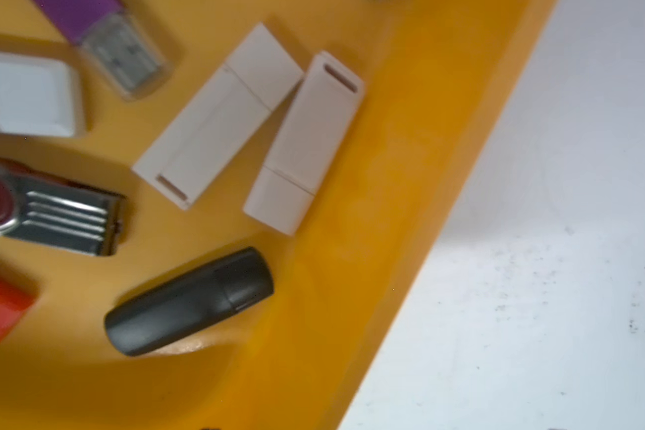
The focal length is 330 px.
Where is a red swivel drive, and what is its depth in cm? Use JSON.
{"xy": [27, 209], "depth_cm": 9.2}
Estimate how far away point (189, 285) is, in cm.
11.1
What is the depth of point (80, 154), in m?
0.099
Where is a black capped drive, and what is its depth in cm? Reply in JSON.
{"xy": [188, 300], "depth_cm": 11.2}
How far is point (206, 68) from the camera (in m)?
0.103
